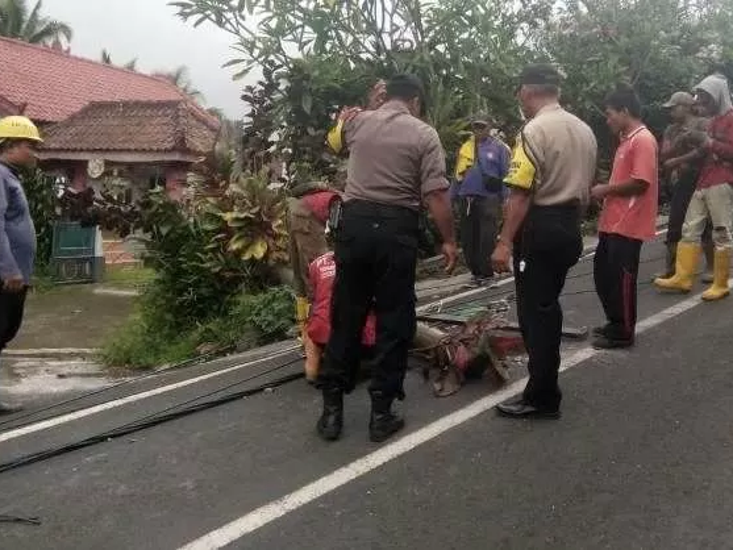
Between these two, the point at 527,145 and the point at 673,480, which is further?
the point at 527,145

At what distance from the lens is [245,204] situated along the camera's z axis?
9.27 m

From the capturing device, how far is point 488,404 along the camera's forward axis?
15.9 feet

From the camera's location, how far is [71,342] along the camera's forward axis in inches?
431

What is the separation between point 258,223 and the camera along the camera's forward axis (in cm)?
915

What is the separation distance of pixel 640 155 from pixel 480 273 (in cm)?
343

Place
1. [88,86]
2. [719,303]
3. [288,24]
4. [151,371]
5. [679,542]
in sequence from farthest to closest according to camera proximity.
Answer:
[88,86]
[288,24]
[151,371]
[719,303]
[679,542]

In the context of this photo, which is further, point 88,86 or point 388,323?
point 88,86

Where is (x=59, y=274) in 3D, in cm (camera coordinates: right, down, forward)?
(-605, -1, 1650)

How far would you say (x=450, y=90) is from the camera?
10913 mm

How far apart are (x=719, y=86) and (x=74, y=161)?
18.6 m

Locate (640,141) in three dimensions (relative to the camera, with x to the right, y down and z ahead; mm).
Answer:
(1851, -903, 5558)

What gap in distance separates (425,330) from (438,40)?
634cm

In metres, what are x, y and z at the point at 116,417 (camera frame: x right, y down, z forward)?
(-1.61, 0.92, 5.38)

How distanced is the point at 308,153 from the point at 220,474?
7192 millimetres

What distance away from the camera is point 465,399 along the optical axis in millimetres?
5002

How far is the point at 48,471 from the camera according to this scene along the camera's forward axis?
14.5ft

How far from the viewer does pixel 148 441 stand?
4.77 m

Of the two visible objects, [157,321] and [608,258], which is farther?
[157,321]

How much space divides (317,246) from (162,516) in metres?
2.30

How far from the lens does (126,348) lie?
9.34 meters

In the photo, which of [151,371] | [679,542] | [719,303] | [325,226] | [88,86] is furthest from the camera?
[88,86]

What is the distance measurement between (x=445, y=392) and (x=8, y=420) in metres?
2.93
